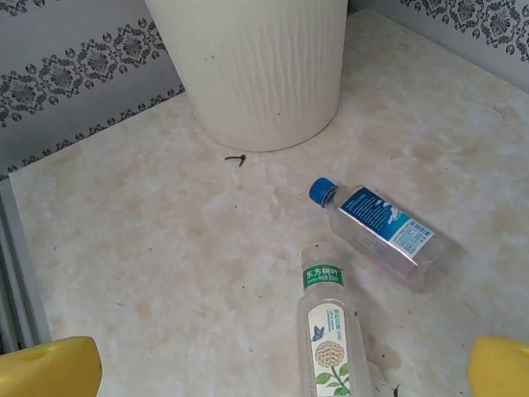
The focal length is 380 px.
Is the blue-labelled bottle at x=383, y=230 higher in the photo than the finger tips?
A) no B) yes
B
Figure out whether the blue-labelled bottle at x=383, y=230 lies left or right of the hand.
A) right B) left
A
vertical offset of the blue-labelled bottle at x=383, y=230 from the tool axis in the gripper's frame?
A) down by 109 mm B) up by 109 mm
A
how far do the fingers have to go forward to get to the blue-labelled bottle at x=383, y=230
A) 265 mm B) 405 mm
A
